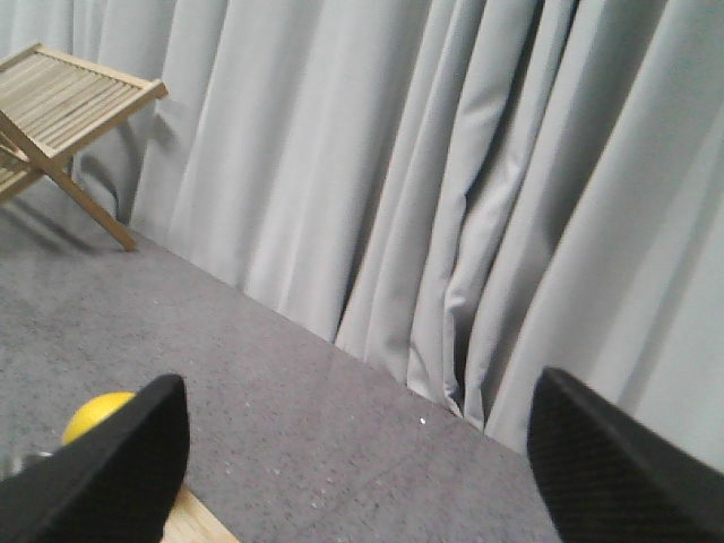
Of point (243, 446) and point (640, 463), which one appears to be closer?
point (640, 463)

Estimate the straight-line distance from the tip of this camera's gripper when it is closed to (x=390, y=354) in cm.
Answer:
59.1

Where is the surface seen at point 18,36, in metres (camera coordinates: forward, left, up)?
(1.109, 0.692, 0.443)

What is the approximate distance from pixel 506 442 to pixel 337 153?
402 mm

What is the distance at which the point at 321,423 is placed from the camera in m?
0.57

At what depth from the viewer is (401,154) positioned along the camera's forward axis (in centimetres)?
65.2

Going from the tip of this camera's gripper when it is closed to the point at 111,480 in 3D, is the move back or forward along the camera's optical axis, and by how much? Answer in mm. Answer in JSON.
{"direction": "back", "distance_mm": 40}

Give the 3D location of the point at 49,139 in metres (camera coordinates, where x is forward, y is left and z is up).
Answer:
(0.789, 0.448, 0.169)

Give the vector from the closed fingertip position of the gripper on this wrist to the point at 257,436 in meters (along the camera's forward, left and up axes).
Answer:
(0.405, 0.103, -0.134)

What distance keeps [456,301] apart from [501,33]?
285 mm

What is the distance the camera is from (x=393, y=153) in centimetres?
71.7

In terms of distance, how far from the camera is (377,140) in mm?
710

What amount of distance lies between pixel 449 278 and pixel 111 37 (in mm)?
724

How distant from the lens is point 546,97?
1.830 ft

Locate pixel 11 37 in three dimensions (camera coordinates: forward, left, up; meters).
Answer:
(1.125, 0.717, 0.448)

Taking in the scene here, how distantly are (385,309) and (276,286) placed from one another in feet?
0.69

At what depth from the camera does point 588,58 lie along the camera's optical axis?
1.720 feet

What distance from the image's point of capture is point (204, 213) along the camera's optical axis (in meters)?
0.88

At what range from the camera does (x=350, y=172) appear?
71.2cm

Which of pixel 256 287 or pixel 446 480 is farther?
pixel 256 287

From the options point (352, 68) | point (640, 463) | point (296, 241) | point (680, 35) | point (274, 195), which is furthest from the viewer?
point (274, 195)

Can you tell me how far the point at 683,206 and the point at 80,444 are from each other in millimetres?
570

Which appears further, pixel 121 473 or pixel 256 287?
pixel 256 287

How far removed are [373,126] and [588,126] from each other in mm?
261

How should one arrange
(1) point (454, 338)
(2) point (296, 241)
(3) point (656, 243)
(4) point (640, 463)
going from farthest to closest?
(2) point (296, 241) > (1) point (454, 338) > (3) point (656, 243) > (4) point (640, 463)

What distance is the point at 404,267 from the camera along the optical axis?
67.0cm

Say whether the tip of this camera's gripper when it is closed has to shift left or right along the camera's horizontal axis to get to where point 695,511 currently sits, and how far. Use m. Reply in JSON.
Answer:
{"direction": "right", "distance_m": 0.039}
